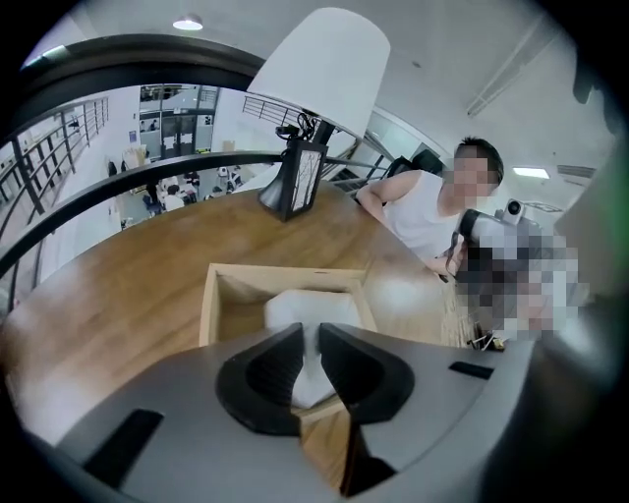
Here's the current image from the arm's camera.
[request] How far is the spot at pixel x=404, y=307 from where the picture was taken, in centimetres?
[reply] Somewhere near 27.8 centimetres.
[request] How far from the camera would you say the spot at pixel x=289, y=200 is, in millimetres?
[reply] 275 millimetres or so.
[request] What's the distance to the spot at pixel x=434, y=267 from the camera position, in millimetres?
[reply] That's 569 millimetres.
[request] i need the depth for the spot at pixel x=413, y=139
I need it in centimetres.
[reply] 336.9 centimetres from the camera.
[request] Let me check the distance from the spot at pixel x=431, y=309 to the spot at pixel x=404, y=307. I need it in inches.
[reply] About 5.2 inches, straight-line.
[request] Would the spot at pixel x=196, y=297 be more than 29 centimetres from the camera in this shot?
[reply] no
